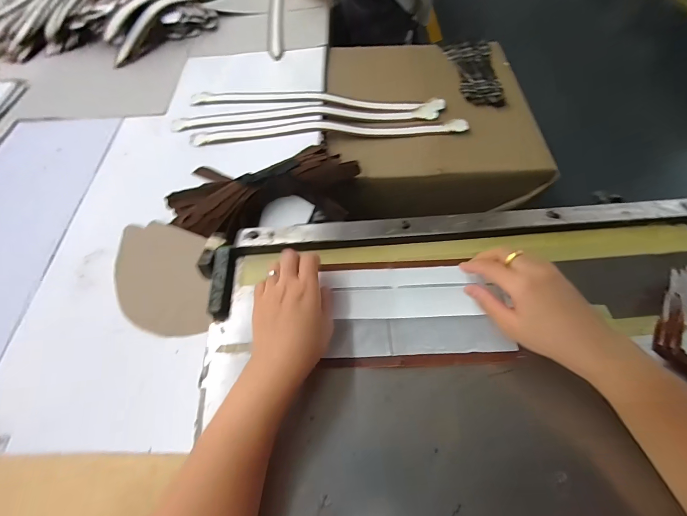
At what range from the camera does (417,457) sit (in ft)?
0.935

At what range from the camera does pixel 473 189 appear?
0.649 m

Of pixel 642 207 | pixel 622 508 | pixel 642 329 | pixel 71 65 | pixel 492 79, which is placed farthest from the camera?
pixel 71 65

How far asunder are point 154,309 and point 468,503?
0.468 meters

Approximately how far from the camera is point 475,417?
0.997 ft

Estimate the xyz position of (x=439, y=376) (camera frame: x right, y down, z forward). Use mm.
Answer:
(91, 113, 311)

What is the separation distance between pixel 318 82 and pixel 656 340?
76.7 centimetres

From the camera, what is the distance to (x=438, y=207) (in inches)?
26.14

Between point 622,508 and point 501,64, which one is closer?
point 622,508

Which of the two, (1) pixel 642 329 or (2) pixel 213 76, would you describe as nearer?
(1) pixel 642 329

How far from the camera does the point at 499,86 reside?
2.516 ft

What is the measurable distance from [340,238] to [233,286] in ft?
0.443

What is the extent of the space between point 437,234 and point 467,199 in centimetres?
32.0

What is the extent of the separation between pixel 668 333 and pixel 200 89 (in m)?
0.914

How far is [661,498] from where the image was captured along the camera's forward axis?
0.268 m

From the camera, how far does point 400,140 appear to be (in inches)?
26.97

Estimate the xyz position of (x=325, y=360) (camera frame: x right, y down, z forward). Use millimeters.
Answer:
(-18, 99, 319)

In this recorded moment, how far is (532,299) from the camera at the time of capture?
0.906 ft

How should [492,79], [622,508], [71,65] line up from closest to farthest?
[622,508]
[492,79]
[71,65]

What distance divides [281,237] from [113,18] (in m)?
0.860

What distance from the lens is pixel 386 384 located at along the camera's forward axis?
312 millimetres

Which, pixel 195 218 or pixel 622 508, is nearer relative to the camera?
pixel 622 508

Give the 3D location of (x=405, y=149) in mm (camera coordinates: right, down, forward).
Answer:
(127, -222, 669)
